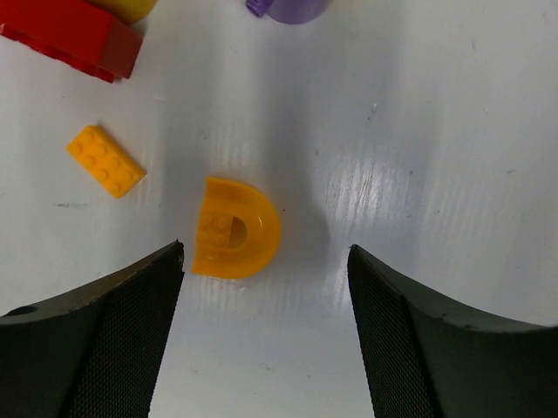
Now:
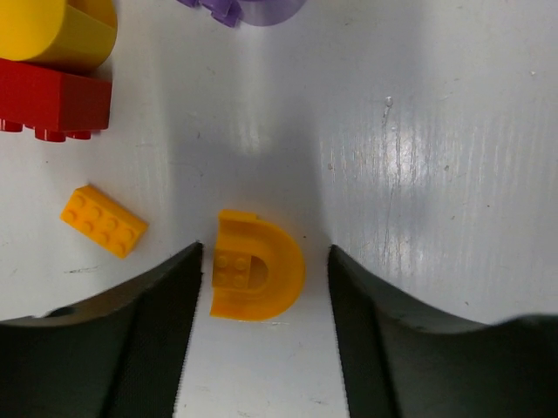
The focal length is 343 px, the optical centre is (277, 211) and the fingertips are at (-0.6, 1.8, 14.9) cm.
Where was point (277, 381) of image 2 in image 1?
[233, 343]
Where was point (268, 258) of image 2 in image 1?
[248, 221]
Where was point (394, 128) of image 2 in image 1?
[375, 131]
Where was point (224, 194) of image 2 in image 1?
[220, 158]
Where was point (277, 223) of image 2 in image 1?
[262, 193]
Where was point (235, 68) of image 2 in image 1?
[253, 52]
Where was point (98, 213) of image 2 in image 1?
[104, 151]
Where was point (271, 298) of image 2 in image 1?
[245, 257]
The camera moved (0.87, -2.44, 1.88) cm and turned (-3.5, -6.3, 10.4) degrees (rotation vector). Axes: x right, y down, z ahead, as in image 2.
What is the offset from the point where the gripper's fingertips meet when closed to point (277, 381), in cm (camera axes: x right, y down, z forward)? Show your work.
In image 1: (233, 343)
Lens distortion: small
Without the rotation = (233, 343) rotated by (3.5, 6.3, -10.4) degrees = (293, 321)
Disparity in y = 321 - 381 = -60 px
Pixels from centre = 321 - 211 = 110 px
Depth = (focal length * move down - pixels from centre * move ahead) / disparity = (343 * (-2.44) - 110 * 1.88) / (-60) = (-836.92 - 206.8) / (-60) = -1043.72 / (-60) = 17.4 cm
Right of the camera = (x - centre x) * depth / focal length = (277 - 277) * 17.4 / 343 = 0.0 cm
Down from the camera = (y - centre y) * depth / focal length = (381 - 211) * 17.4 / 343 = 8.6 cm
From the fingertips = (right, down, depth) - fingertips = (0.0, 8.6, 17.4) - (-0.6, 1.8, 14.9) = (0.6, 6.8, 2.5) cm
Between the fingers? no
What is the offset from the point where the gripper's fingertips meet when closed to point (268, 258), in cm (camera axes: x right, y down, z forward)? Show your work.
In image 1: (248, 221)
Lens distortion: small
Without the rotation = (248, 221) rotated by (3.5, 6.3, -10.4) degrees = (286, 202)
Disparity in y = 202 - 258 = -56 px
Pixels from centre = 202 - 211 = -9 px
Depth = (focal length * move down - pixels from centre * move ahead) / disparity = (343 * (-2.44) - (-9) * 1.88) / (-56) = (-836.92 - (-16.92)) / (-56) = -820 / (-56) = 14.6 cm
Right of the camera = (x - centre x) * depth / focal length = (268 - 277) * 14.6 / 343 = -0.4 cm
Down from the camera = (y - centre y) * depth / focal length = (258 - 211) * 14.6 / 343 = 2.0 cm
From the fingertips = (right, down, depth) - fingertips = (-0.4, 2.0, 14.6) - (-0.6, 1.8, 14.9) = (0.2, 0.2, -0.3) cm
Between the fingers? yes
